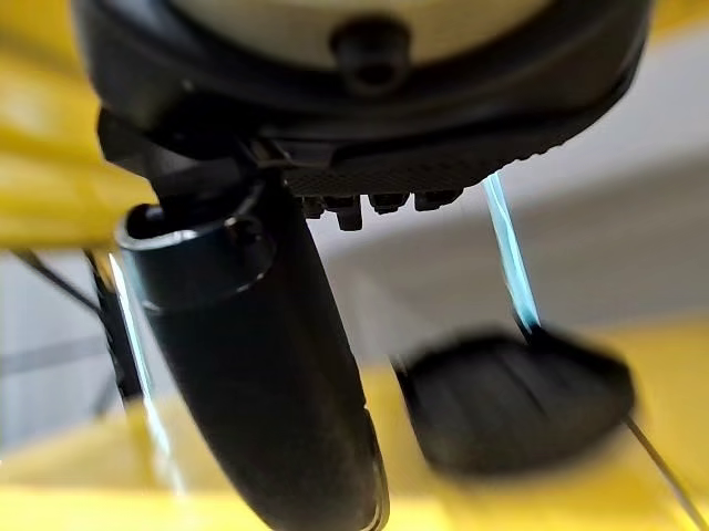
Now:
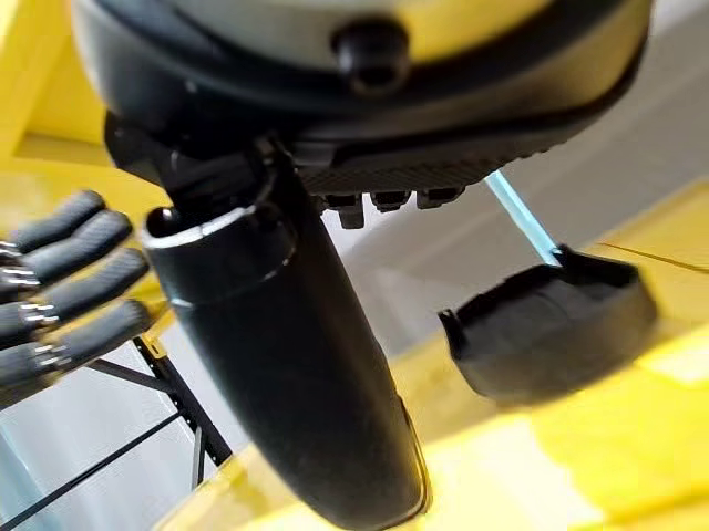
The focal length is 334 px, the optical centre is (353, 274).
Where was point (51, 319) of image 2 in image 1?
out of view
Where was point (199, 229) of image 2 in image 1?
moved
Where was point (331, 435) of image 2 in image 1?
on the gripper
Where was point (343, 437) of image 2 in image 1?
on the gripper
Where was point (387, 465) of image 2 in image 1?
on the gripper
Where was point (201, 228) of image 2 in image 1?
moved
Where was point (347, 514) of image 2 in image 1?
on the gripper
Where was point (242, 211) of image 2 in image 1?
moved
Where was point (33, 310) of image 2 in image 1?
out of view
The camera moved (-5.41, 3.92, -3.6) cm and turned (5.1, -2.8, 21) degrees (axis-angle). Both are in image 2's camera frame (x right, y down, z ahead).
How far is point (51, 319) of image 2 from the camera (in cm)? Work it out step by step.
Same point in image 1: out of view, so can't triangulate
Depth ~ 14.5 cm
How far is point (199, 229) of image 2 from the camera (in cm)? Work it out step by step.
Same point in image 1: it moved, so can't triangulate
Depth ~ 5.5 cm
